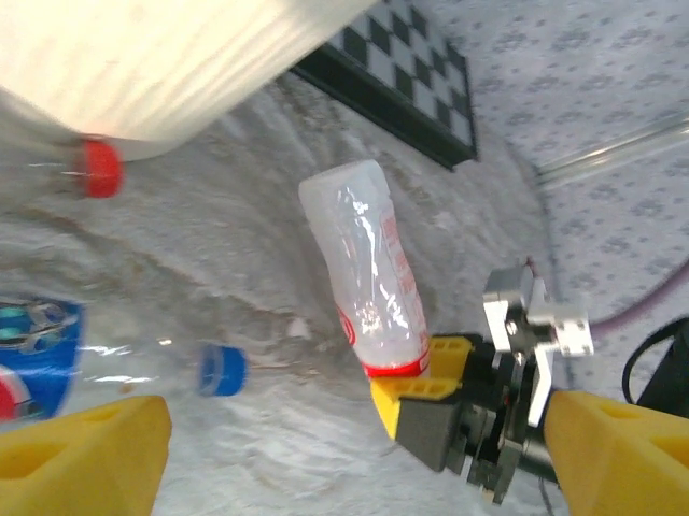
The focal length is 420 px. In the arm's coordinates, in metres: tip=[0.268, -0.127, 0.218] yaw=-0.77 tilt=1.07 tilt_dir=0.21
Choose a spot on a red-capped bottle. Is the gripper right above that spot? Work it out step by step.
Red-capped bottle: pixel (95, 168)
Where the gripper would land: (88, 419)
Gap right in the image ≈ -0.034 m
Gap up in the image ≈ 0.126 m
Image right, in the arm's axes = (cos(yaw), sin(yaw)) = (cos(-0.77), sin(-0.77)) = (0.718, -0.696)
Image up, in the arm's axes = (-sin(yaw), cos(yaw)) = (0.696, 0.718)
Move = gap right × image right + gap up × image up = -0.034 × (0.718, -0.696) + 0.126 × (0.696, 0.718) = (0.063, 0.114) m
New position = tip + move = (0.268, -0.127) + (0.063, 0.114) = (0.331, -0.013) m
Distance to move = √(0.063² + 0.114²) = 0.130 m
Lined up (within 0.02 m)? 0.130 ≥ 0.02, so no
